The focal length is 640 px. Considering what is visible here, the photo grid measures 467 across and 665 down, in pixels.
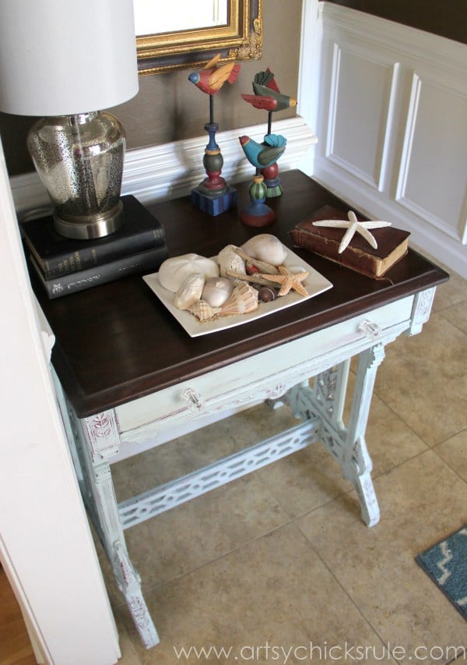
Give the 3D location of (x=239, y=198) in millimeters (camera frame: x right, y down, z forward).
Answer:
(14, -329, 1575)

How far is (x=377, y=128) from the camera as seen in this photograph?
9.50ft

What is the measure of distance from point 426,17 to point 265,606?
2195 millimetres

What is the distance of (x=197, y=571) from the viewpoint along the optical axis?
1649mm

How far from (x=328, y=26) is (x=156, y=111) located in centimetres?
184

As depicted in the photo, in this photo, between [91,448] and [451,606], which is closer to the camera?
[91,448]

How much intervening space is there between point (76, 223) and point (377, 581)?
1.14 m

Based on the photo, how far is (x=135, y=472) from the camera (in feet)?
6.23

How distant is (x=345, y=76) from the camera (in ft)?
9.72

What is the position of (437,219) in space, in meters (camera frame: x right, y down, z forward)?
(0.87, -0.48, 2.75)

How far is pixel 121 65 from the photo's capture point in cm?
105

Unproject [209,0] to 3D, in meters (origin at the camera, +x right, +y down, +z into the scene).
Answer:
(-0.05, -0.74, 1.42)

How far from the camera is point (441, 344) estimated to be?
2.36 meters

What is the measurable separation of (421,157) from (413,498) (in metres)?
1.54

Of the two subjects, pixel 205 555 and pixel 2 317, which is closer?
pixel 2 317

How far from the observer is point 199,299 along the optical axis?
118 centimetres

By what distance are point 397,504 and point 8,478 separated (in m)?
1.17

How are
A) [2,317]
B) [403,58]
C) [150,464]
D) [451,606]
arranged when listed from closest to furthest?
[2,317] < [451,606] < [150,464] < [403,58]

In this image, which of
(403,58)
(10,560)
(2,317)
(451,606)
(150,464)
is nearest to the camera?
(2,317)

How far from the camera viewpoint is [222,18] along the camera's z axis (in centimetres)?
145

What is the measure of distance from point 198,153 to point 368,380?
690 mm

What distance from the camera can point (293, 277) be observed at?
123 cm

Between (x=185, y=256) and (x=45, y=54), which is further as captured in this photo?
(x=185, y=256)
